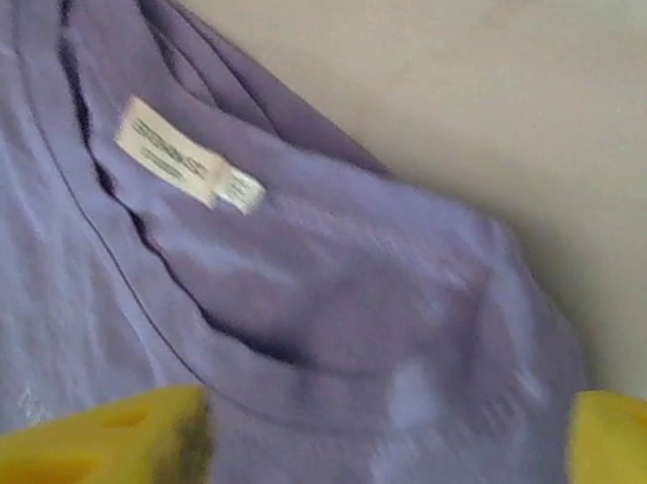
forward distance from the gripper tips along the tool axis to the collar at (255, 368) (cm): 7.7
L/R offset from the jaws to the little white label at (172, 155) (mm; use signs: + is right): -67
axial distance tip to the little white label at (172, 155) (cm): 11.1
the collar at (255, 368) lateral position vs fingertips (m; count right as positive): -0.040
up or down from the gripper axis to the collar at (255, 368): down
